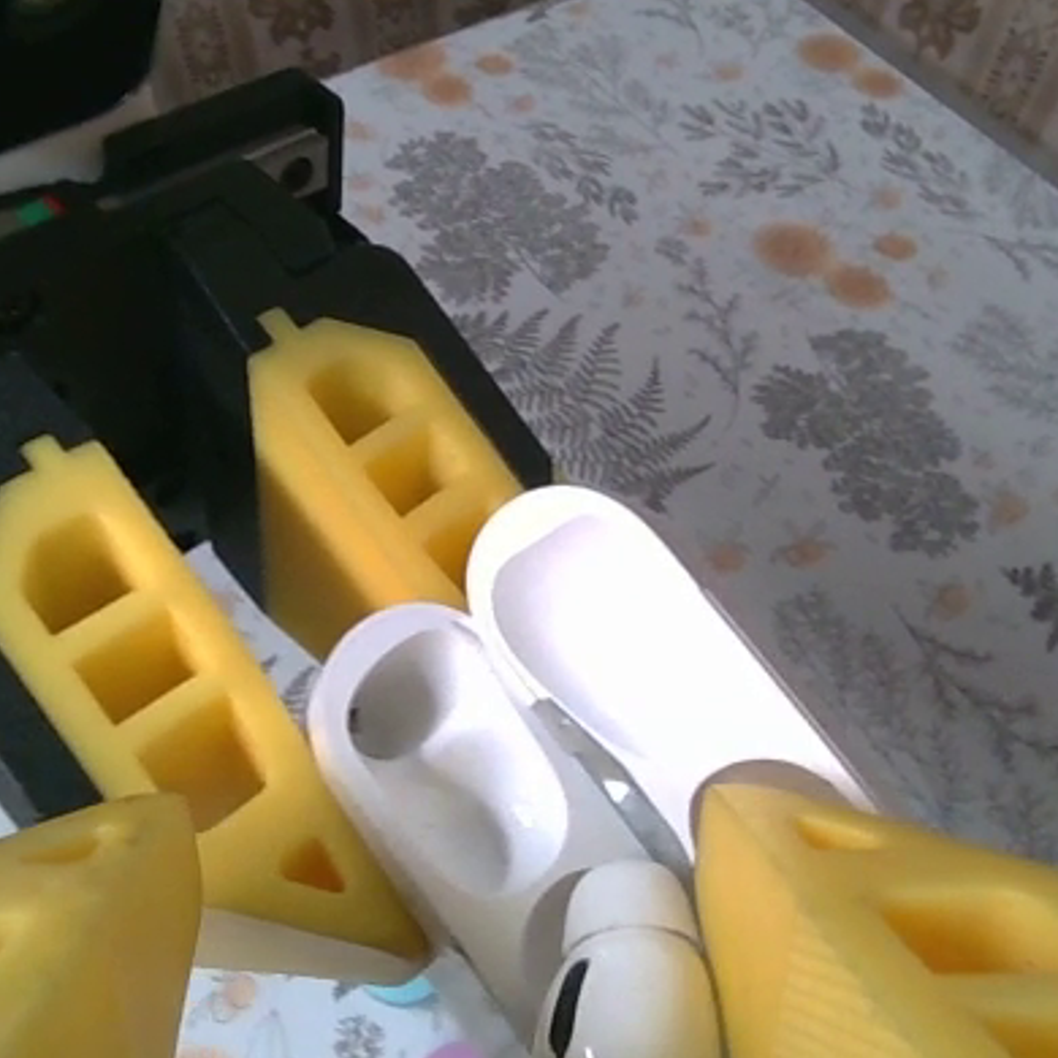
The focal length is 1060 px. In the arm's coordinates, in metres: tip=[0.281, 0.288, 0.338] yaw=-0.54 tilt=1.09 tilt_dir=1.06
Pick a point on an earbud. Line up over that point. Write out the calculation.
Earbud: at (630, 1007)
Where the gripper would land: (452, 857)
Gap right in the picture: about 0.014 m
Gap up in the picture: about -0.014 m
Picture right, in the arm's axes = (cos(yaw), sin(yaw)) = (cos(-0.54), sin(-0.54)) = (0.858, -0.514)
Picture up, in the arm's axes = (-sin(yaw), cos(yaw)) = (0.514, 0.858)
Move = gap right * picture right + gap up * picture up = 0.014 * (0.858, -0.514) + (-0.014) * (0.514, 0.858) = (0.005, -0.019) m
New position = tip + move = (0.281, 0.288) + (0.005, -0.019) = (0.286, 0.269) m
Length of the move = sqrt(0.005^2 + (-0.019)^2) = 0.01965 m
Lined up before moving (within 0.02 m)? 0.01965 < 0.02, so yes
